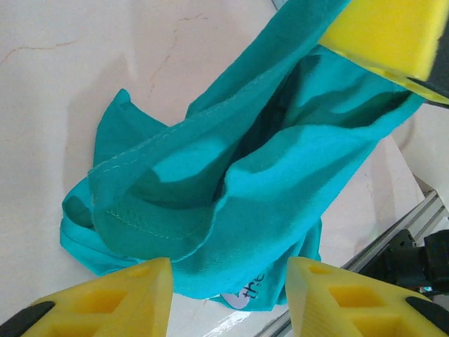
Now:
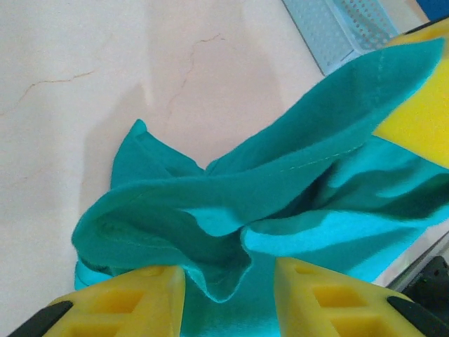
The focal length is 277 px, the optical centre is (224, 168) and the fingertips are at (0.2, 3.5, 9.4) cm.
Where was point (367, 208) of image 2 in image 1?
[328, 123]
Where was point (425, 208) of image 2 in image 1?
[375, 118]
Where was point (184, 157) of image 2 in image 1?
[167, 128]
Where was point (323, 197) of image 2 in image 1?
[290, 118]
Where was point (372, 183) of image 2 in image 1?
[329, 101]
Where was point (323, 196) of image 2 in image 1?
[290, 116]
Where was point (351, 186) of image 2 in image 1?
[312, 106]
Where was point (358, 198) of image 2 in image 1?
[319, 116]
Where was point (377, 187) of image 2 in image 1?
[333, 104]
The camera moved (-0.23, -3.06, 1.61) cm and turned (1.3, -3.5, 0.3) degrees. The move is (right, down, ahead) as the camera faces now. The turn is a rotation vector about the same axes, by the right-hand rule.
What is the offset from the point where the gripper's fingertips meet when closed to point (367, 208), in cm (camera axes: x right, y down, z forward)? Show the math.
In image 1: (328, 123)
Lens distortion: small
Corrected for the turn = (328, 123) rotated by (-1.3, 3.5, -0.3) degrees = (347, 128)
Shift in y = 128 − 208 = -80 px
Pixels from centre = 128 − 168 = -40 px
Depth = (focal length × move down − pixels from centre × move ahead) / shift = (277 × (-3.06) − (-40) × 1.61) / (-80) = (-847.62 − (-64.4)) / (-80) = -783.22 / (-80) = 9.8 cm
Right of the camera = (x − centre x) × depth / focal length = (367 − 224) × 9.8 / 277 = 5.1 cm
Down from the camera = (y − centre y) × depth / focal length = (208 − 168) × 9.8 / 277 = 1.4 cm
From the fingertips = (right, down, depth) − fingertips = (5.1, 1.4, 9.8) − (0.2, 3.5, 9.4) = (4.9, -2.1, 0.4) cm
If I closed now, would that point be between the fingertips? maybe
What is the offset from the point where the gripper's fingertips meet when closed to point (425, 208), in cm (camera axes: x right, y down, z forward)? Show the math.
In image 1: (375, 118)
Lens distortion: small
Corrected for the turn = (375, 118) rotated by (-1.3, 3.5, -0.3) degrees = (397, 122)
Shift in y = 122 − 208 = -86 px
Pixels from centre = 122 − 168 = -46 px
Depth = (focal length × move down − pixels from centre × move ahead) / shift = (277 × (-3.06) − (-46) × 1.61) / (-86) = (-847.62 − (-74.06)) / (-86) = -773.56 / (-86) = 9.0 cm
Right of the camera = (x − centre x) × depth / focal length = (425 − 224) × 9.0 / 277 = 6.5 cm
Down from the camera = (y − centre y) × depth / focal length = (208 − 168) × 9.0 / 277 = 1.3 cm
From the fingertips = (right, down, depth) − fingertips = (6.5, 1.3, 9.0) − (0.2, 3.5, 9.4) = (6.3, -2.2, -0.4) cm
If I closed now, would that point be between the fingertips? no
